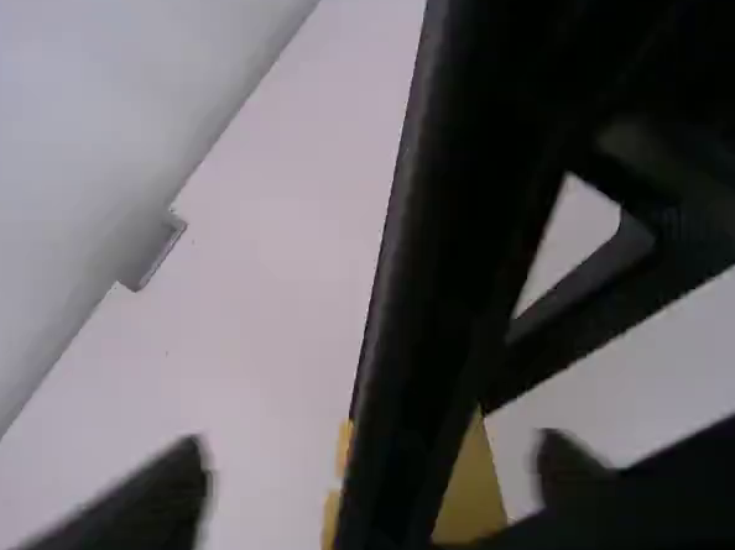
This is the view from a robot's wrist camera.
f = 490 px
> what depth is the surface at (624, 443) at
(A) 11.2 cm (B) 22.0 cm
(B) 22.0 cm
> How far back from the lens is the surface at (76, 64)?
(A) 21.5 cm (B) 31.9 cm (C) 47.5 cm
(B) 31.9 cm
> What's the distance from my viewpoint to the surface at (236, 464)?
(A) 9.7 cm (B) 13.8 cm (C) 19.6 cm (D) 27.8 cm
(D) 27.8 cm
